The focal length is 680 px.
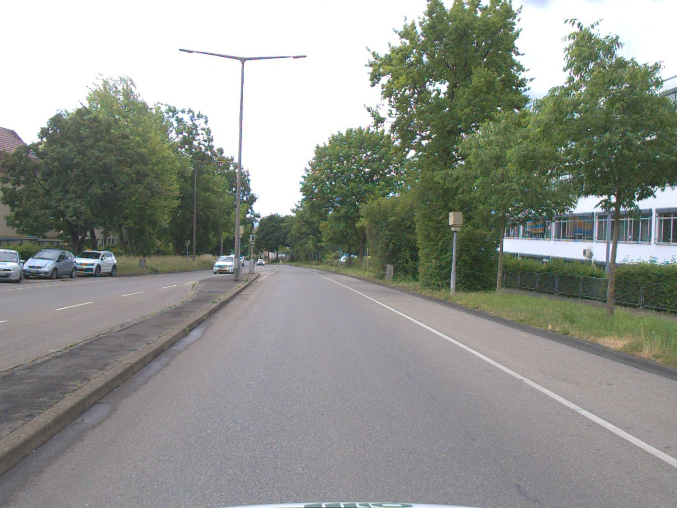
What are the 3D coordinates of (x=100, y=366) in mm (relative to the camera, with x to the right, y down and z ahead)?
(-2938, 1326, 8395)

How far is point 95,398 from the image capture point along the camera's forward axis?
6.78m

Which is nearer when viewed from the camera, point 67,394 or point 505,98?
point 67,394

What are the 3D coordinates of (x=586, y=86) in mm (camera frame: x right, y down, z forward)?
(5004, -3215, 13909)

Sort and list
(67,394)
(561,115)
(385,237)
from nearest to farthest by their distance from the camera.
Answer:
(67,394), (561,115), (385,237)

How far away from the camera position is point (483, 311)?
721 inches

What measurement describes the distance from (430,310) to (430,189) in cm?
990

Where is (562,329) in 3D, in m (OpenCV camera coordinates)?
(4.31, 1.37, 13.24)

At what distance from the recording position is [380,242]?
133 ft

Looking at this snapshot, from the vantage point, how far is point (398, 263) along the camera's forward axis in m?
40.7

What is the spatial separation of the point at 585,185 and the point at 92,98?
57.0 m

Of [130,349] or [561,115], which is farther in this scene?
[561,115]

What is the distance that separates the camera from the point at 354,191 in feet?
208

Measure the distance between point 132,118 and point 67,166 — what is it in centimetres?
1353

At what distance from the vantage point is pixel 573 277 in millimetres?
30205

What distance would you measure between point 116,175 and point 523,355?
41534 mm

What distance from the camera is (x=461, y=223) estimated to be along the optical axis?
80.2 ft

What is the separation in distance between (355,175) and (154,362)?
2410 inches

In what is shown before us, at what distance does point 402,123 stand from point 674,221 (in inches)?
1057

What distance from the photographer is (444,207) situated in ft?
93.8

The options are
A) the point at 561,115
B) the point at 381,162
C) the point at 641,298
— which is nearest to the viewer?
the point at 561,115

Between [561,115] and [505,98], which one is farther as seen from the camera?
[505,98]

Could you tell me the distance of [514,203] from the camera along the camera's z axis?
23.5 meters
